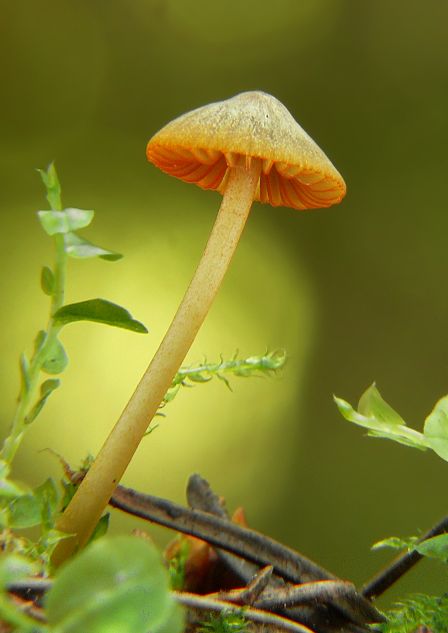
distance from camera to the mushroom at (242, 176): 51 millimetres
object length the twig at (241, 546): 17 millimetres
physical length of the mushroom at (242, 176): 32 millimetres
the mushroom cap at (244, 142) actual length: 12 millimetres
